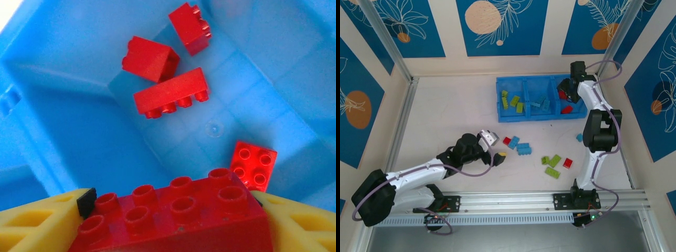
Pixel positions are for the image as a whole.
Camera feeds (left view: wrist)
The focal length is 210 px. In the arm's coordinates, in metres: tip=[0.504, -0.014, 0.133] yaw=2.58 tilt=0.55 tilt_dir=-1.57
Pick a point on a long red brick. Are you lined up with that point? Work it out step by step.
Long red brick: pixel (173, 220)
Where the gripper would land: (169, 199)
Error right in the image ≈ 0.010 m
Error up in the image ≈ 0.004 m
Image right, in the arm's axes = (cos(yaw), sin(yaw)) = (cos(2.58), sin(2.58)) = (-0.846, 0.533)
Image up, in the arm's axes = (-sin(yaw), cos(yaw)) = (-0.533, -0.846)
Move = error right × image right + error up × image up = 0.010 × (-0.846, 0.533) + 0.004 × (-0.533, -0.846) = (-0.011, 0.002) m
New position = tip + move = (0.504, -0.014) + (-0.011, 0.002) = (0.493, -0.012) m
Distance to move = √((-0.011)² + 0.002²) = 0.011 m
Lined up (within 0.02 m)? 0.011 < 0.02, so yes
